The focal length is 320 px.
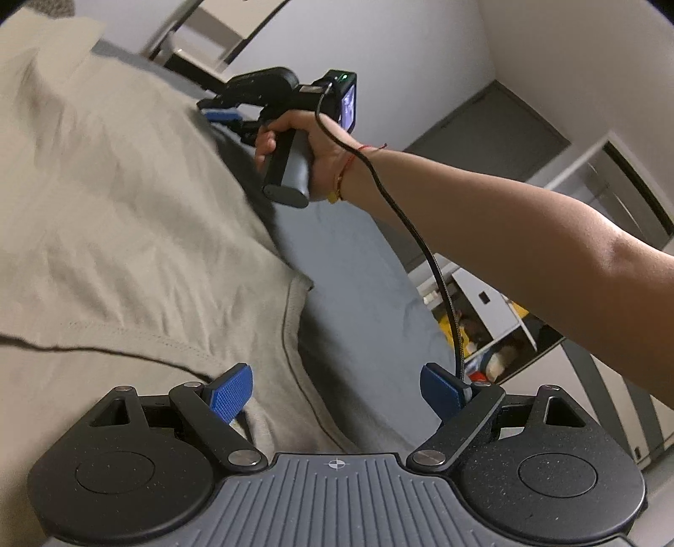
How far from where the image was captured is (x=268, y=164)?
1.007 feet

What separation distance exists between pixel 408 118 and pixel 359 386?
8.183ft

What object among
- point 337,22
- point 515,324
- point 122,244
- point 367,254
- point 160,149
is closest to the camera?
point 122,244

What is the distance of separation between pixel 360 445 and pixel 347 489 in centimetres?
19.9

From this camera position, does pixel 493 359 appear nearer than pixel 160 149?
No

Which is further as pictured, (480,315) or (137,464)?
(480,315)

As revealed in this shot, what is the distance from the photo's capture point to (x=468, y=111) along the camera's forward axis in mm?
2255

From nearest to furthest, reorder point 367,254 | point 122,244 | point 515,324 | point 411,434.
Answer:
point 122,244 → point 411,434 → point 367,254 → point 515,324

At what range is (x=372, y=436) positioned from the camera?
252 millimetres

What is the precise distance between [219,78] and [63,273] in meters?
1.121

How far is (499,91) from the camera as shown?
2.116 meters

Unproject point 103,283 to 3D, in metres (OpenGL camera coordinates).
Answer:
(-0.124, 0.004, -0.137)

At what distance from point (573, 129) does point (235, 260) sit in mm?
2694

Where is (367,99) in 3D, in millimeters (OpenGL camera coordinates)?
(226, 1316, -1877)

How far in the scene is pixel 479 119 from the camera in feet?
7.259

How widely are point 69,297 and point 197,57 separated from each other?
1211 millimetres

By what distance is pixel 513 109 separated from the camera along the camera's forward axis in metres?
2.068

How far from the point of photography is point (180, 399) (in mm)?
84

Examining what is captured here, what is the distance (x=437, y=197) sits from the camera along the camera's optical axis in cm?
23.8

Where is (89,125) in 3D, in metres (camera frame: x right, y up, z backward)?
(-0.205, 0.139, -0.176)

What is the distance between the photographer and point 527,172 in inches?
79.67

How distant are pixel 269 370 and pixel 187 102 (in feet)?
1.258

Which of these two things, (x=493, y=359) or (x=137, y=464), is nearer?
(x=137, y=464)
